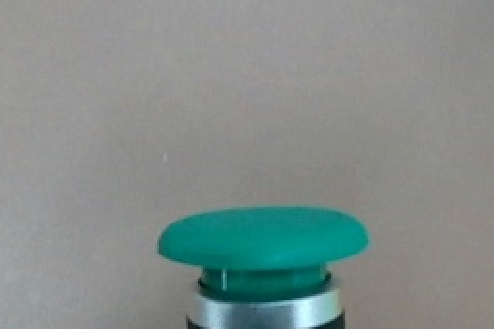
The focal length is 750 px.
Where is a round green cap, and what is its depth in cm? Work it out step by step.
Location: (250, 252)
Opposite edges: (161, 253), (355, 253)
Size in pixels = 355 - 161 = 194 px
Real size ≈ 3.4 cm
Distance = focal length · real size / size in pixels = 750 · 3.4 / 194 = 13.1 cm
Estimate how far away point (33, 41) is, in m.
0.328
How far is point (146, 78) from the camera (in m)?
0.335
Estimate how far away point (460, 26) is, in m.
0.342
